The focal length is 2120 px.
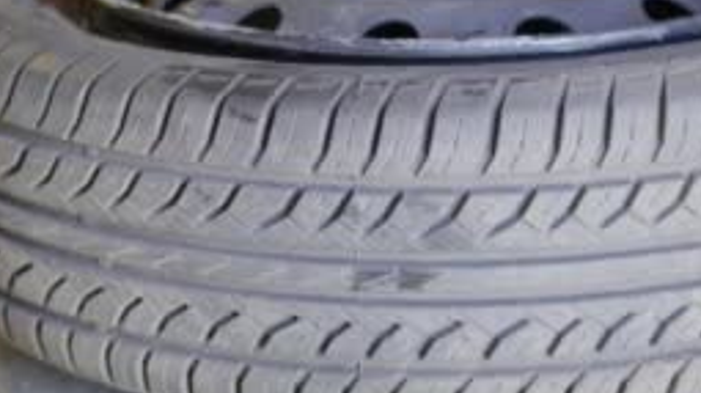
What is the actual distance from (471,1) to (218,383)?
12.1 inches

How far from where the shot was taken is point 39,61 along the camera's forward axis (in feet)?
4.00

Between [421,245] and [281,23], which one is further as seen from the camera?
[281,23]

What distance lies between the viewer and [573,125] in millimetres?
1111

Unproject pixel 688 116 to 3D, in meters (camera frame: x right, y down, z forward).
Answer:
(0.18, -0.04, 1.12)

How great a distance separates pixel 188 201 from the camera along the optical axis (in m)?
1.14

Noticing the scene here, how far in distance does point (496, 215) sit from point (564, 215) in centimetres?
4

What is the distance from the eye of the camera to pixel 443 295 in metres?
1.12

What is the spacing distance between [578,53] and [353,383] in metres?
0.25

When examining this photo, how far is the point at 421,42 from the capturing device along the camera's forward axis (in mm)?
1245

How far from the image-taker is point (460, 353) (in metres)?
1.14

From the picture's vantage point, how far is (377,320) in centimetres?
113

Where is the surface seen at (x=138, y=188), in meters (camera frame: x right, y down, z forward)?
(-0.11, 0.00, 1.16)

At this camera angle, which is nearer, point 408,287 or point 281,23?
point 408,287

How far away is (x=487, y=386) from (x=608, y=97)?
169 millimetres

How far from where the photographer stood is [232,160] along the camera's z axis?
113cm

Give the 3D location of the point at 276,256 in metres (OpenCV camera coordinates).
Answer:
(-0.04, 0.03, 1.13)

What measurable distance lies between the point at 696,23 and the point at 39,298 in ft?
1.39

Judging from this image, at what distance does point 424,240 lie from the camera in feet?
3.65

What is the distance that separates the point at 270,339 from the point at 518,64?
208 mm
